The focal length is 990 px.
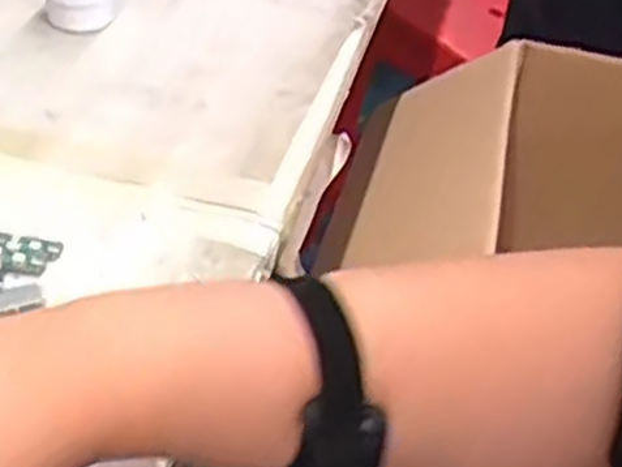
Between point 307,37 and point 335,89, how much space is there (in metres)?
0.087

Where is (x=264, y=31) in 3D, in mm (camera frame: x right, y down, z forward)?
(-37, -156, 763)

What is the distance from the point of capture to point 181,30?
74.5cm

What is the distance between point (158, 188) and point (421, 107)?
543 millimetres

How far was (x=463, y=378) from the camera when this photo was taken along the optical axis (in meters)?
0.386

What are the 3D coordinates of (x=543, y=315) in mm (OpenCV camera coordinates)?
(92, 32, 395)

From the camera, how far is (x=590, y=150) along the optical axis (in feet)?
3.585

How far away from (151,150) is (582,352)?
31.6 centimetres

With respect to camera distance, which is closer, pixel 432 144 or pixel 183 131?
pixel 183 131

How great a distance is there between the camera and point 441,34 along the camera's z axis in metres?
1.428

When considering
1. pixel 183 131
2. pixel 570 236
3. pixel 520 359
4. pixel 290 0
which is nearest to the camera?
pixel 520 359

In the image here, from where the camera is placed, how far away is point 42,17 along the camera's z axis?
73.3cm

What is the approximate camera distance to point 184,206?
0.571m

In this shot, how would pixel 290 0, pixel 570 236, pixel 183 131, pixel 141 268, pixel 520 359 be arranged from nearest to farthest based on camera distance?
pixel 520 359 < pixel 141 268 < pixel 183 131 < pixel 290 0 < pixel 570 236

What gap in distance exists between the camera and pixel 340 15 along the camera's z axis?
0.792 metres

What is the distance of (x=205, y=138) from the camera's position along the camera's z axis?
24.54 inches

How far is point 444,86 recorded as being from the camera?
1.052 meters

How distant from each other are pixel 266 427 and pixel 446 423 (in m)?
0.075

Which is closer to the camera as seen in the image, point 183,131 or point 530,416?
point 530,416

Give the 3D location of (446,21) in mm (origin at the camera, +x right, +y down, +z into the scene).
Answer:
(200, -313, 1469)

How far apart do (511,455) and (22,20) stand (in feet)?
1.670

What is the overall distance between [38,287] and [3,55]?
24.7cm

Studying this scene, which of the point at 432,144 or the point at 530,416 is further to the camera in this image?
the point at 432,144
